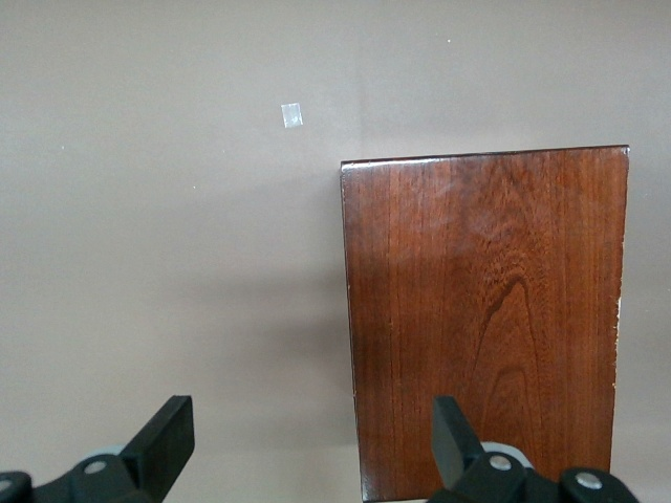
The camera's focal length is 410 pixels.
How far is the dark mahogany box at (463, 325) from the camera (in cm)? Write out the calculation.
True span ≈ 25.5 cm
Edges: (349, 332), (617, 316)
Apparent span = √((617 - 349)² + (332 - 316)²) = 268 px
Depth = focal length × true span / apparent span = 410 × 25.5 / 268 = 39.0 cm
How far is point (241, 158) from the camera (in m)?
0.55
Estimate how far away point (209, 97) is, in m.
0.54
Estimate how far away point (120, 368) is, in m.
0.60
